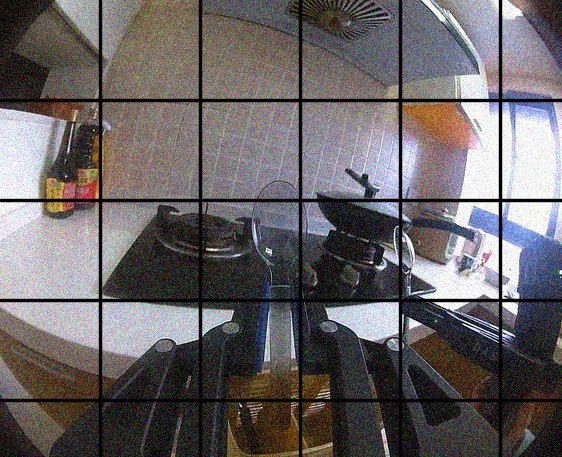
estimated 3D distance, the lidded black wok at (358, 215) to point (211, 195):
47.6 cm
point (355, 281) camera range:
39.0 cm
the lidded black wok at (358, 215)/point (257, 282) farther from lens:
the lidded black wok at (358, 215)
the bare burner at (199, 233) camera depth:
41.5 cm
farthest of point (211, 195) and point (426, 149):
point (426, 149)
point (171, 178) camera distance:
63.2 cm
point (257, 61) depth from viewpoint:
58.7 cm
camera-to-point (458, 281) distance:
63.7 cm
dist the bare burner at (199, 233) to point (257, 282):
16.5 cm
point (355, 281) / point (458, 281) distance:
63.0 cm
